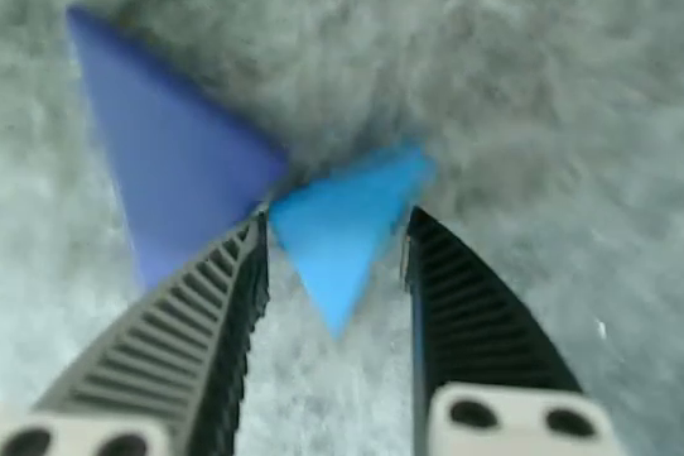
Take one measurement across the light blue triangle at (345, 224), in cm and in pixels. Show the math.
Real span ~ 2.2 cm
Opposite edges: (291, 194), (382, 244)
Apparent span = sqrt((382 - 291)**2 + (244 - 194)**2) = 104 px
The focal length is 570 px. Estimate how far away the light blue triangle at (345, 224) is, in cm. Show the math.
Depth = focal length * real span / apparent span = 570 * 2.2 / 104 = 12.1 cm
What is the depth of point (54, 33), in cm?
11.1
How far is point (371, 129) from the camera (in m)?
0.118
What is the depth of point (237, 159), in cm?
11.4
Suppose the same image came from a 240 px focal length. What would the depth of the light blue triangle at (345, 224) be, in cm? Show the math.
Depth = focal length * real span / apparent span = 240 * 2.2 / 104 = 5.1 cm
